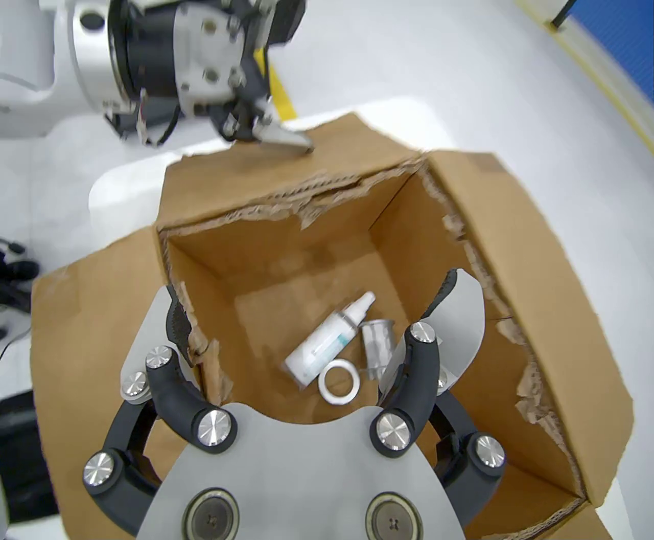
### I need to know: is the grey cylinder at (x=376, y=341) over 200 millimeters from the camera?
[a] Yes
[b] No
a

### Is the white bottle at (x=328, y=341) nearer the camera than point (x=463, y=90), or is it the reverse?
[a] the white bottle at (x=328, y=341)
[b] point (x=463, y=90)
a

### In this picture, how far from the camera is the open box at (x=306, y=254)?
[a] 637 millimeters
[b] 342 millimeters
b

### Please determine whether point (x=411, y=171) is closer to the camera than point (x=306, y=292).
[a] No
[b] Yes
b

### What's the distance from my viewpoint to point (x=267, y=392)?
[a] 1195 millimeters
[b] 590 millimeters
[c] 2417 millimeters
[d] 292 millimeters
d

